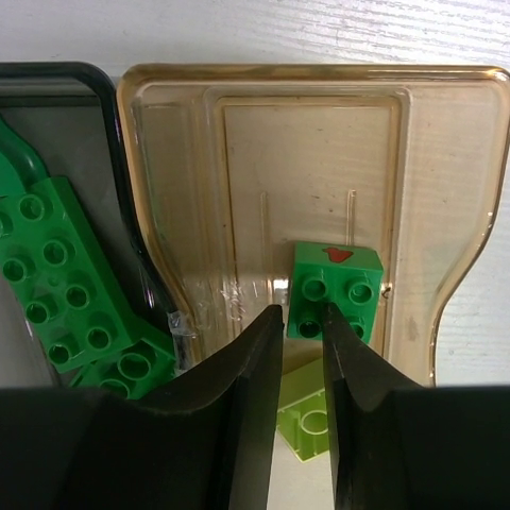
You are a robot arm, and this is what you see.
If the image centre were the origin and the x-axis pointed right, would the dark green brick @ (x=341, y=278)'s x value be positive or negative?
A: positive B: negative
A
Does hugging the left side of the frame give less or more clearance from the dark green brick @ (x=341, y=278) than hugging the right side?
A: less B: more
B
